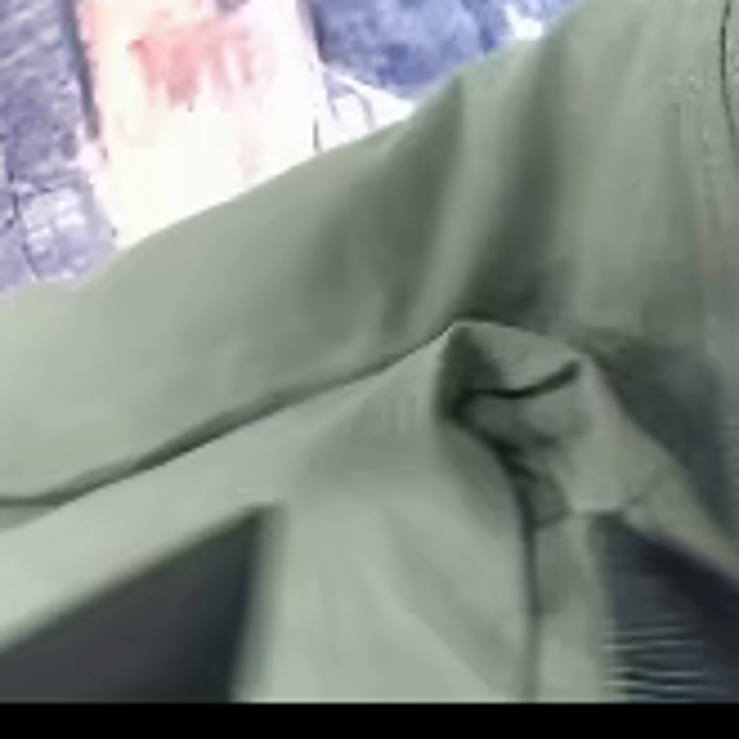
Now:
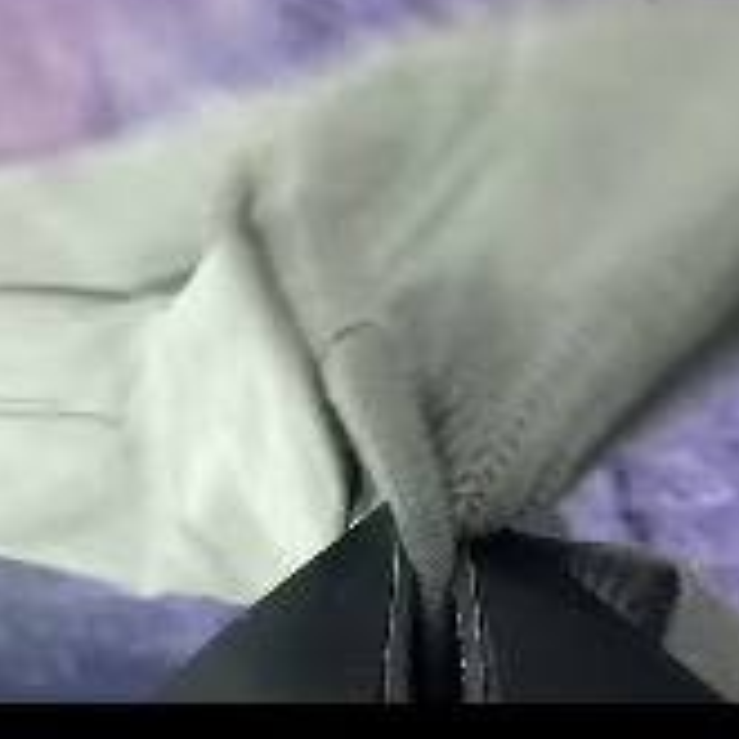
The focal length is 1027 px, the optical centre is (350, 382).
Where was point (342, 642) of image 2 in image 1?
on the gripper
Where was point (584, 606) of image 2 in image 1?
on the gripper
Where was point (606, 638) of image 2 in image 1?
on the gripper
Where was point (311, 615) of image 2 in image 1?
on the gripper
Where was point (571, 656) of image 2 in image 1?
on the gripper
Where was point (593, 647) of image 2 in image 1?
on the gripper
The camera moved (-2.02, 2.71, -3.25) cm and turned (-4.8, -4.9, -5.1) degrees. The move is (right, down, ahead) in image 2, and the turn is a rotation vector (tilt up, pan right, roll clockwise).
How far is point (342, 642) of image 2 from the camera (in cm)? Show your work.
Match in image 1: it moves with the camera, so can't triangulate
Estimated depth ≈ 11.1 cm
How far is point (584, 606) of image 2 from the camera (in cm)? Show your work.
Match in image 1: it moves with the camera, so can't triangulate
Estimated depth ≈ 12.2 cm
